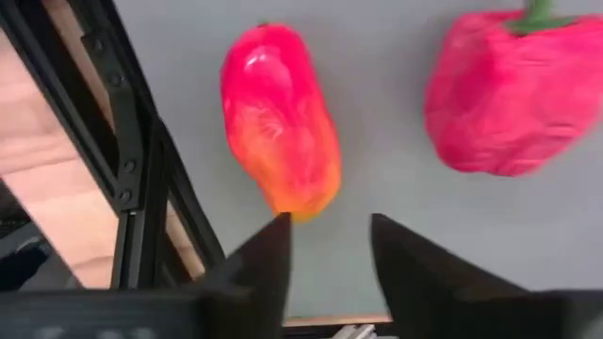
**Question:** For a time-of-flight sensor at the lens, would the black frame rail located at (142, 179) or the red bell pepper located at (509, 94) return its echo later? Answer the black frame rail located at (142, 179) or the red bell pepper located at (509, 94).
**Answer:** The black frame rail

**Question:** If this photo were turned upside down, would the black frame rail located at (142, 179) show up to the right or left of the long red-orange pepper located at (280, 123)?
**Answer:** Right

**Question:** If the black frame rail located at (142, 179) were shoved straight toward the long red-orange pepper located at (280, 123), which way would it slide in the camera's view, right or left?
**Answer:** Right

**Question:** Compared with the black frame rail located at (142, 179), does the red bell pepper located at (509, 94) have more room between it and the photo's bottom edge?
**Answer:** Yes

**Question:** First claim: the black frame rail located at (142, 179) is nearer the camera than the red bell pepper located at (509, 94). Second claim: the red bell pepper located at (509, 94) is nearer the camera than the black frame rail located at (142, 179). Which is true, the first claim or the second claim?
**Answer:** The second claim

